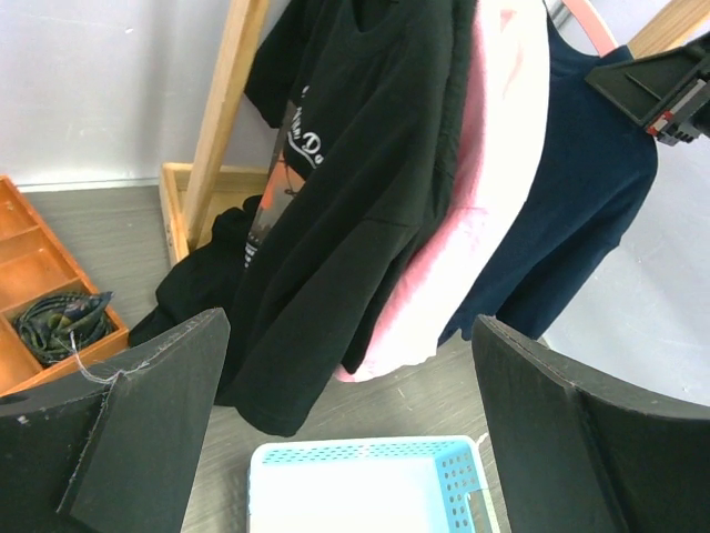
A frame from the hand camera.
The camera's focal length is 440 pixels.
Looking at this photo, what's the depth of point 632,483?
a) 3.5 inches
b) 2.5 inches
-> b
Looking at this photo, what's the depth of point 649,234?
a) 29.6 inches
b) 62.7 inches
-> a
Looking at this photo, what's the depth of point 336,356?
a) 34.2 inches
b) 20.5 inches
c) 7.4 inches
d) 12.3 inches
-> d
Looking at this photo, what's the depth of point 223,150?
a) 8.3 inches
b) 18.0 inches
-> b
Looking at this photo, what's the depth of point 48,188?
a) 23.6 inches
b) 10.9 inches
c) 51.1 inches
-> a
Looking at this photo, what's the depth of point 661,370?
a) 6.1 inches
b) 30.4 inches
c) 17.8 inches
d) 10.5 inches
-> b
